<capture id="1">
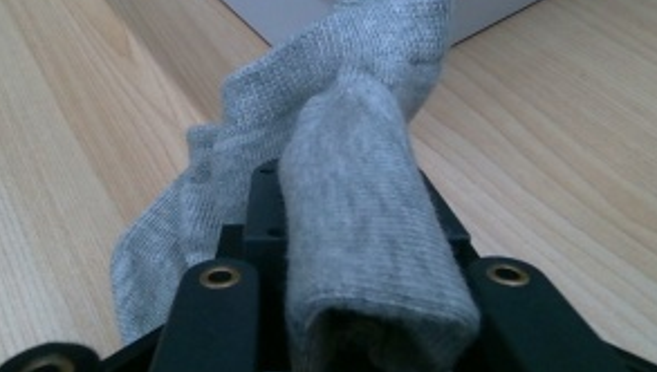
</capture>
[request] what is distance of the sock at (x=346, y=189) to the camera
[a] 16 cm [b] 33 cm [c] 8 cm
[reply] c
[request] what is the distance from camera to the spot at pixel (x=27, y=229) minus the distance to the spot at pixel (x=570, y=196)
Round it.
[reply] -3 cm
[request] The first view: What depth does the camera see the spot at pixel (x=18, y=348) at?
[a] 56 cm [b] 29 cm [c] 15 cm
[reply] c
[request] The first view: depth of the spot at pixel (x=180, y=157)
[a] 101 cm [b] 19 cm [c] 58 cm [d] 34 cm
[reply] b
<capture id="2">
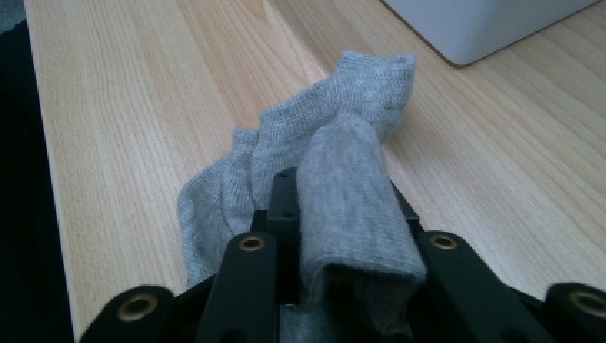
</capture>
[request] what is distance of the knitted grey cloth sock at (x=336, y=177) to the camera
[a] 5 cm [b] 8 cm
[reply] b
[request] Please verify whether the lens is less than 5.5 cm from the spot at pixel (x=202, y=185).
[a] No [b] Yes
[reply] a
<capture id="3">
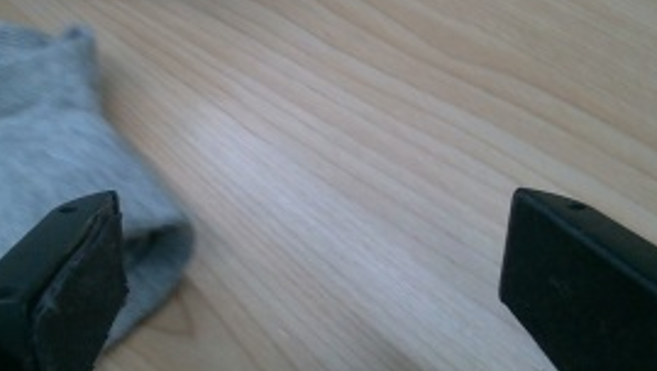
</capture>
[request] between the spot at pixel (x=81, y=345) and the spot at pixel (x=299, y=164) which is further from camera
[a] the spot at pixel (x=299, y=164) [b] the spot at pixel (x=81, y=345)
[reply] a
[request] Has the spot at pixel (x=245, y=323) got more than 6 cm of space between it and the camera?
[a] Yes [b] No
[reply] a
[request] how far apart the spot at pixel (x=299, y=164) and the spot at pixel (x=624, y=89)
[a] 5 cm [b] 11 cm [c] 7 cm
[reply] b
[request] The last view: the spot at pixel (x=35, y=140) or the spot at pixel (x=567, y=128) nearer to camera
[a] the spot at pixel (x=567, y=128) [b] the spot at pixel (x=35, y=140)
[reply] b
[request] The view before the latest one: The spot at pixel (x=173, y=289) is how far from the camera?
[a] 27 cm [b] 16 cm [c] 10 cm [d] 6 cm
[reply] c
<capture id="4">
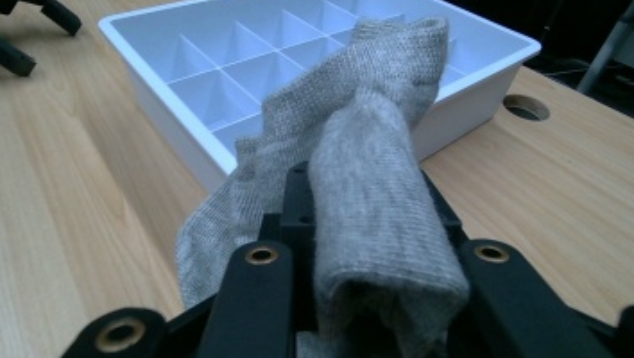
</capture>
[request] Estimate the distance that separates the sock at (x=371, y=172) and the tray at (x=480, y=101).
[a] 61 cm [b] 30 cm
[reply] b
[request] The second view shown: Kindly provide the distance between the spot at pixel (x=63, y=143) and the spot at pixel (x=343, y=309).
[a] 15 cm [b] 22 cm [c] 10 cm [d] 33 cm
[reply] a
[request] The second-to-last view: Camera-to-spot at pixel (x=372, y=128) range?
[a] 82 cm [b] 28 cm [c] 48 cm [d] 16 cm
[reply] d
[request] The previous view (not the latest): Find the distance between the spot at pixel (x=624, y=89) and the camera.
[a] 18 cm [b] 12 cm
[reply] a
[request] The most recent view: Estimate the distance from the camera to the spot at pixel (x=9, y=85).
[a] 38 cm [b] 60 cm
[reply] a
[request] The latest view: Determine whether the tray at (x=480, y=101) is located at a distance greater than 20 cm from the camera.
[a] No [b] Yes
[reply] b
